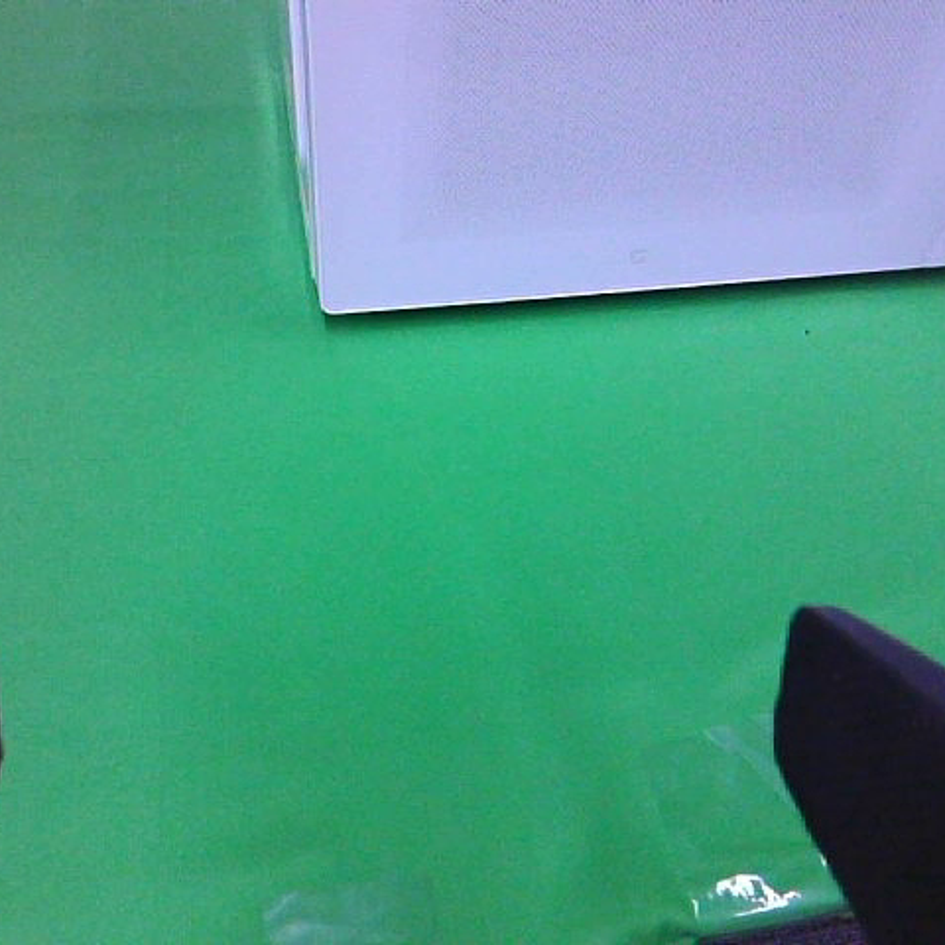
Input: Identify whether the microwave at pixel (499, 148) is left or right of the gripper in the image.
Output: Right
Input: What is the remaining forward travel for the fingers to reach the microwave at pixel (499, 148)? (Unit: centimeters) No need to be exact. Write numbers in words.
Output: Thirty-nine centimetres
